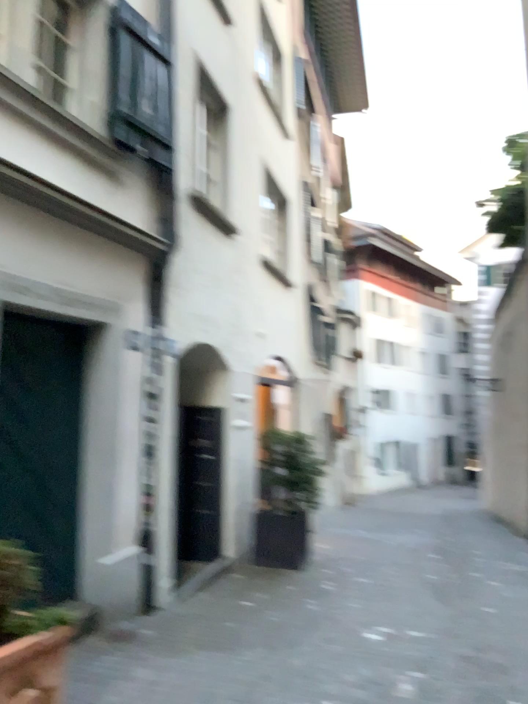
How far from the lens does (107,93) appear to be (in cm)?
437

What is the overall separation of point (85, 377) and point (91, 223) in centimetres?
111

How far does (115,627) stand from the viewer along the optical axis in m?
4.17

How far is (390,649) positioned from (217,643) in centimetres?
116

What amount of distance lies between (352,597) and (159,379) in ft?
7.94

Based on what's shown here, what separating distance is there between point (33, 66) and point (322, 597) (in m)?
4.51

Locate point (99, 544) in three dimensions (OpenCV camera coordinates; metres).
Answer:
(-1.19, 1.45, 4.28)

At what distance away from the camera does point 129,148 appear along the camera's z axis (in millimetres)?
4496

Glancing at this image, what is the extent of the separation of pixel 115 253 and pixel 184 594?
2838mm

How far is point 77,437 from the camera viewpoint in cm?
423

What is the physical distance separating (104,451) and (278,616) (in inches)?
71.8

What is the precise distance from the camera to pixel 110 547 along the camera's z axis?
435 centimetres

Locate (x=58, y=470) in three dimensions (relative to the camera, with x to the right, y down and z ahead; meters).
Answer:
(-1.38, 0.85, 3.98)

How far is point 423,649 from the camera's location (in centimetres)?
395

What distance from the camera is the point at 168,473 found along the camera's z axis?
15.8ft

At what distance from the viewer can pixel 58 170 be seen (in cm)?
376

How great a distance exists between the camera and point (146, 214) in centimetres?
466

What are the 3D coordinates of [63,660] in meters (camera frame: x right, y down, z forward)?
(-0.89, 1.40, 2.63)
